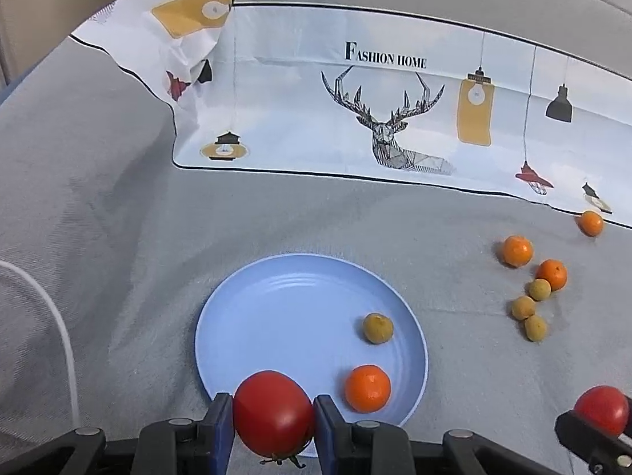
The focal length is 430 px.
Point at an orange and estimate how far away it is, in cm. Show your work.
Position in the image: (366, 384)
Edge pixels: (344, 388), (390, 388)
Size in the image = 390 - 344 = 46 px
Real size ~ 3.7 cm
Depth = focal length * real size / size in the image = 430 * 3.7 / 46 = 34.6 cm
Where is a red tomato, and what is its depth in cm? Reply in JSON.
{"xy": [603, 405], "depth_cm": 14.9}
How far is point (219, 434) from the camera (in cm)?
10.7
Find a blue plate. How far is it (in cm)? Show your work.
Position in the image: (289, 315)
Edge pixels: (200, 315), (427, 354)
Size in the image = sqrt((427 - 200)**2 + (354 - 315)**2) = 230 px
Real size ~ 19.7 cm
Depth = focal length * real size / size in the image = 430 * 19.7 / 230 = 36.8 cm
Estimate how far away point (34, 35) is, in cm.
67.1
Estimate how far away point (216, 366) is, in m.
0.337
